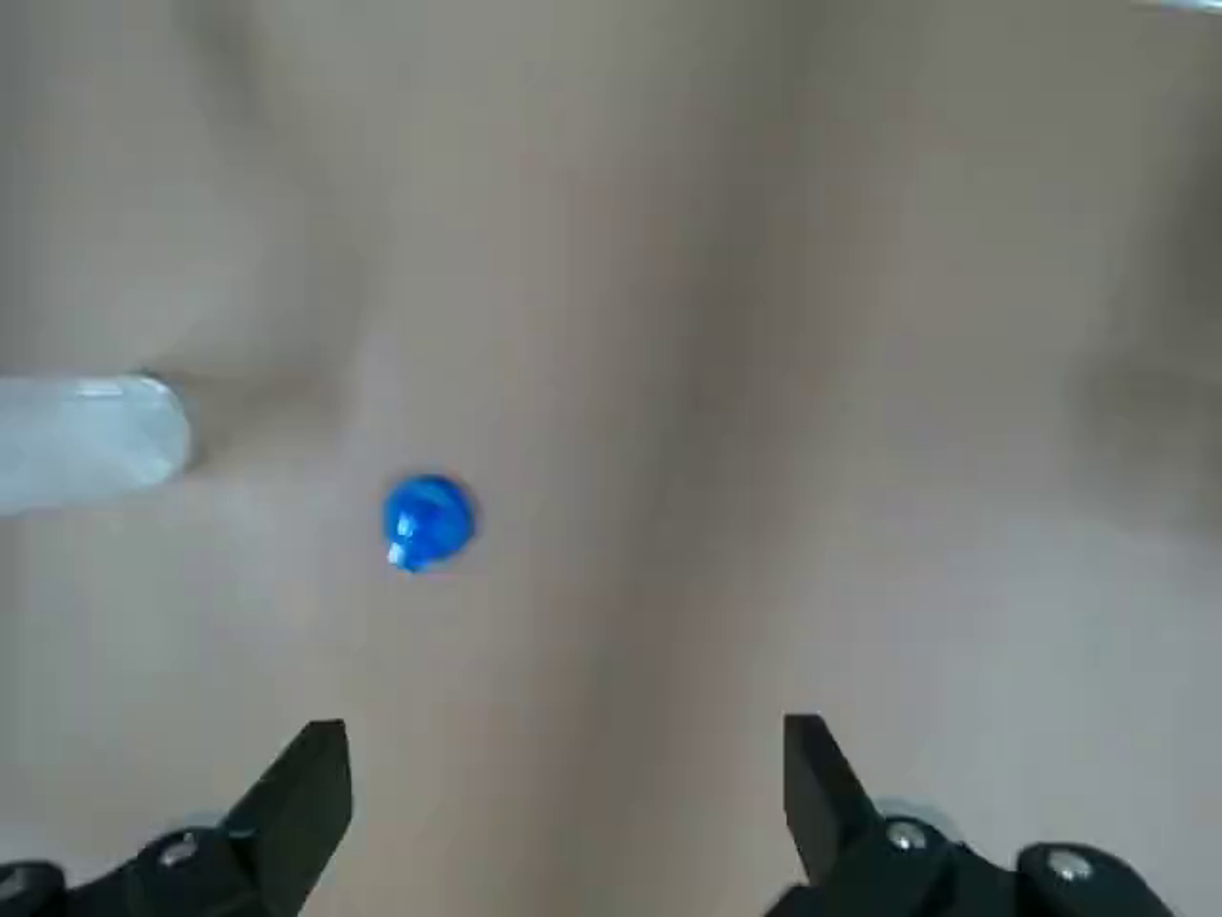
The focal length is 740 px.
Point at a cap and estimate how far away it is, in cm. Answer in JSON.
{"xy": [428, 522], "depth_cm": 53.8}
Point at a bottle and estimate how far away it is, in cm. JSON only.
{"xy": [98, 442], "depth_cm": 48.4}
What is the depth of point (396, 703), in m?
0.57
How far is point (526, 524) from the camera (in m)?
0.54
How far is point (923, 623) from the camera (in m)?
0.50
